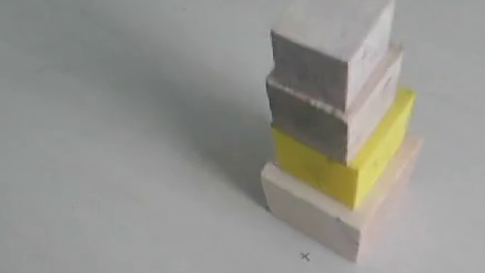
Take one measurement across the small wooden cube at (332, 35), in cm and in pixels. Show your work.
True span ≈ 4.6 cm
Edges: (290, 6), (375, 64)
Span in pixels = √((375 − 290)² + (64 − 6)²) = 103 px
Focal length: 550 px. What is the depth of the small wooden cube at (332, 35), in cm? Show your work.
Distance = focal length × true span / span in pixels = 550 × 4.6 / 103 = 24.6 cm
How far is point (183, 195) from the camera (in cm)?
47.1
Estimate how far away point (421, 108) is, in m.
0.460
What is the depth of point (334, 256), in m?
0.430
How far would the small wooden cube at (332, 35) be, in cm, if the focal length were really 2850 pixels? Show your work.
Distance = focal length × true span / span in pixels = 2850 × 4.6 / 103 = 127.3 cm
